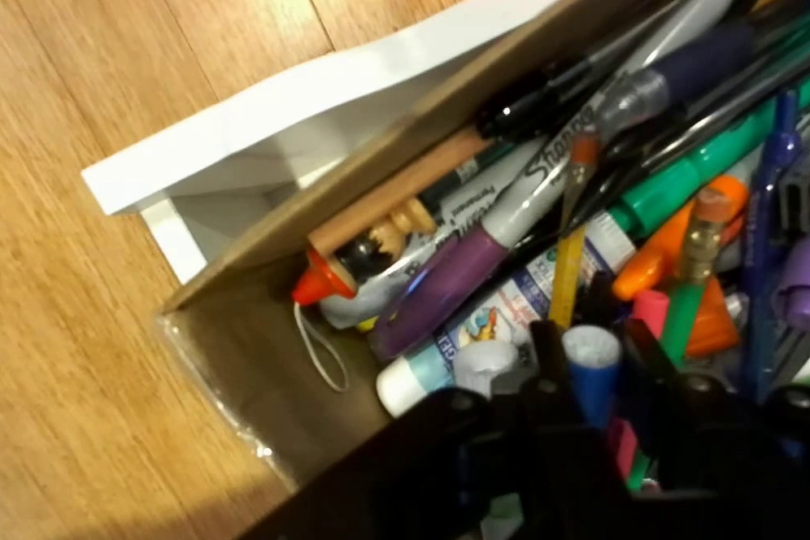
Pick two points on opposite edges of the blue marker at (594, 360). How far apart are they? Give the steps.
Actual size ≈ 2.7 cm
Edge pixels: (586, 324), (609, 423)
Size in the image = √((609 − 586)² + (423 − 324)²) = 102 px
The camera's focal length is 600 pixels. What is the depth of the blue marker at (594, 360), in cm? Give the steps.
Depth = focal length × actual size / size in the image = 600 × 2.7 / 102 = 15.9 cm
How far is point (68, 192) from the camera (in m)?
0.663
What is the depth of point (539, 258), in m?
0.177
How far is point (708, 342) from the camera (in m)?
0.188
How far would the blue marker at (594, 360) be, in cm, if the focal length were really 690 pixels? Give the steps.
Depth = focal length × actual size / size in the image = 690 × 2.7 / 102 = 18.3 cm
